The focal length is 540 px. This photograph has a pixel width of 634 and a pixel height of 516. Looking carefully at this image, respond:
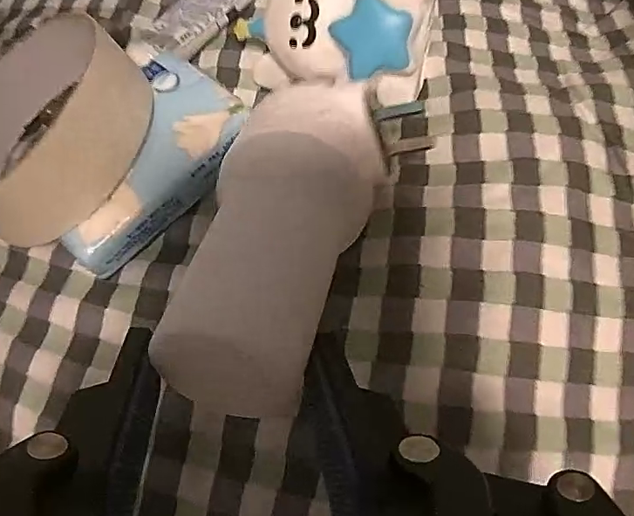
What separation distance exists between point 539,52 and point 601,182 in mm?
66

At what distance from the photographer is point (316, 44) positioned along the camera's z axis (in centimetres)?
16.6

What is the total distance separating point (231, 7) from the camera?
0.699 feet

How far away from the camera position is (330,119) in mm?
141

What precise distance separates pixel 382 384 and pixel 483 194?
6.7 centimetres

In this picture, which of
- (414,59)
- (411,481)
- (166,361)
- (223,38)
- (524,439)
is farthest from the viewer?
(223,38)

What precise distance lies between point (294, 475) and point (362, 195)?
0.076 metres

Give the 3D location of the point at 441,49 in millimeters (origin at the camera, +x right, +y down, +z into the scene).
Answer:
(51, -80, 197)

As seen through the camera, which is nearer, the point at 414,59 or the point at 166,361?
the point at 166,361

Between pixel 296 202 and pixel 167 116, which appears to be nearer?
pixel 296 202

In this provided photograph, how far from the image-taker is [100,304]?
0.159m

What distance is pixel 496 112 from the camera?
177mm

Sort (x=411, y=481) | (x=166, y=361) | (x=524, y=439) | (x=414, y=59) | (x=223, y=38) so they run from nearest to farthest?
(x=411, y=481) < (x=166, y=361) < (x=524, y=439) < (x=414, y=59) < (x=223, y=38)

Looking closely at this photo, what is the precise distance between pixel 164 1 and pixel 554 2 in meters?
0.184

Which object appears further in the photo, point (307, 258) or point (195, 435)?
point (195, 435)

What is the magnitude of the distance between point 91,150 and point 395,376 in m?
0.106

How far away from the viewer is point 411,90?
0.555 feet

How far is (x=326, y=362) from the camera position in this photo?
106mm

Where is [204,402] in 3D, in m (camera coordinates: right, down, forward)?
(-0.024, 0.033, 0.116)

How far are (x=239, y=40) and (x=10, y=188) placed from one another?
4.60 inches

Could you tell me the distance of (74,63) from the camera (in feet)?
0.604

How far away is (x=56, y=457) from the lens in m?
0.069

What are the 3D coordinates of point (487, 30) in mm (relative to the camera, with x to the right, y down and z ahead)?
(73, -91, 201)
